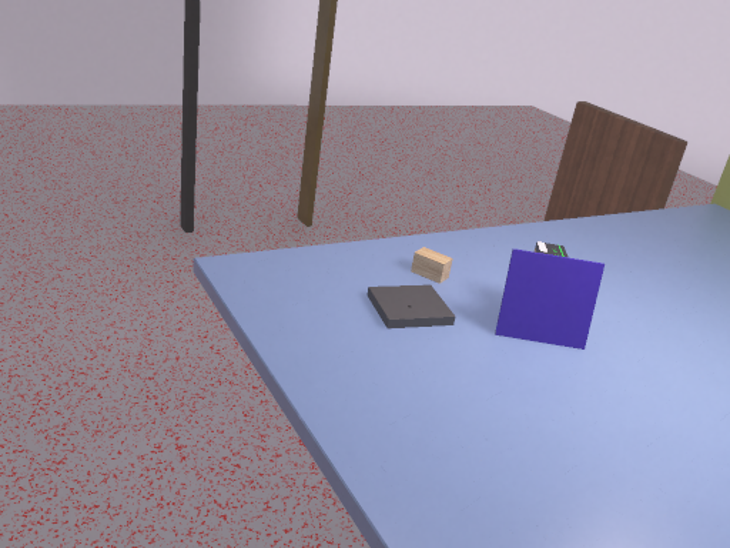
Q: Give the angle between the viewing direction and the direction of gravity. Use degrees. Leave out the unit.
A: 63
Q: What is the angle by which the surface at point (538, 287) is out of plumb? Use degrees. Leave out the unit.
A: 14
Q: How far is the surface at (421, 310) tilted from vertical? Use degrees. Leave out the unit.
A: 89
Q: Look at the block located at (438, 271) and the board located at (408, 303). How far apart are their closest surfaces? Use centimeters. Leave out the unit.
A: 4
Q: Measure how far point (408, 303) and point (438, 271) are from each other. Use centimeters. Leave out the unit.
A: 13
